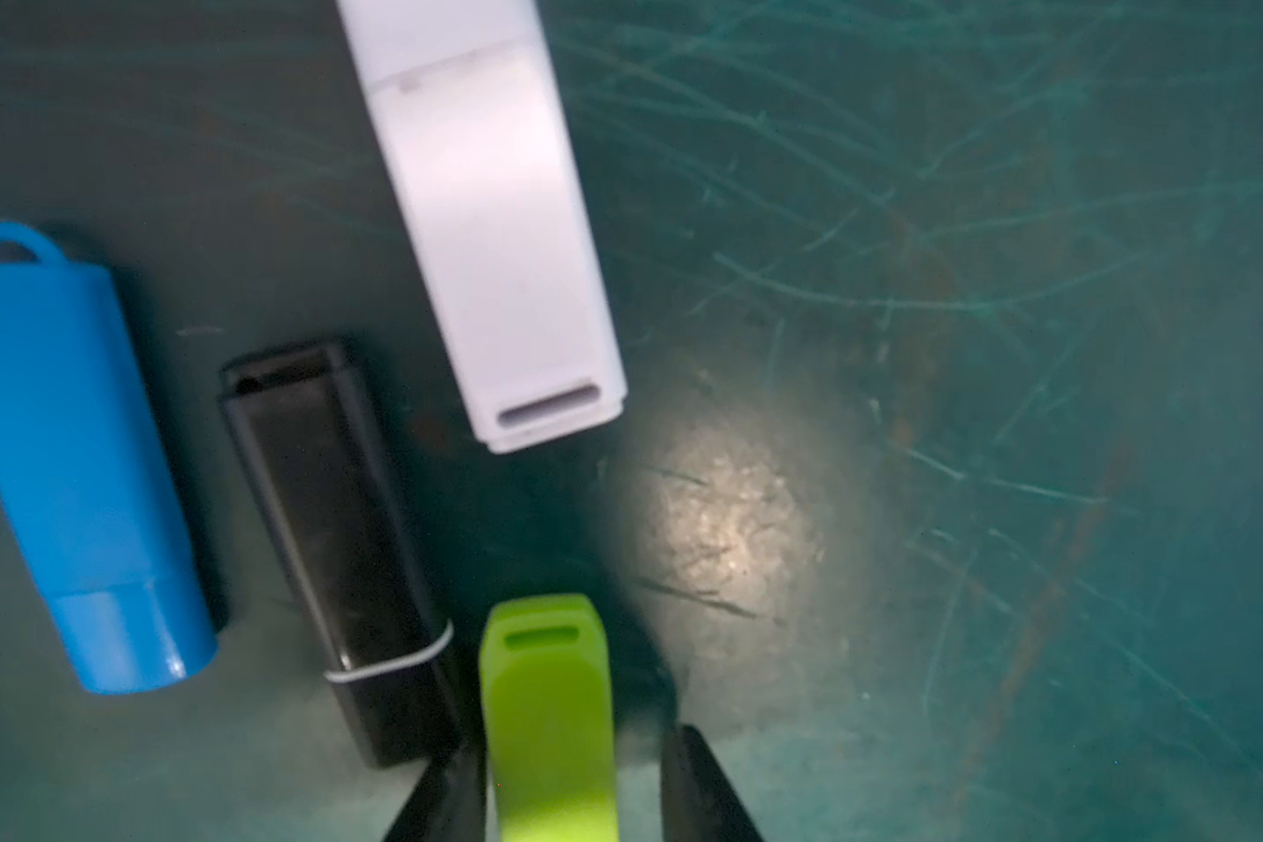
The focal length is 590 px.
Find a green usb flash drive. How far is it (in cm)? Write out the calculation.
Pixel: (542, 646)
Opposite edges: (489, 747), (612, 739)
Apparent size = sqrt((612 - 489)^2 + (747 - 739)^2) = 123 px
True size ≈ 1.7 cm
Distance from the camera = focal length * true size / apparent size = 590 * 1.7 / 123 = 8.2 cm
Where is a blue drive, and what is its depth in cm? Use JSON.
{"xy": [29, 325], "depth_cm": 6.7}
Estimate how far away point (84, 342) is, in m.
0.07
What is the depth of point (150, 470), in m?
0.07
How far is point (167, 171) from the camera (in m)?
0.07
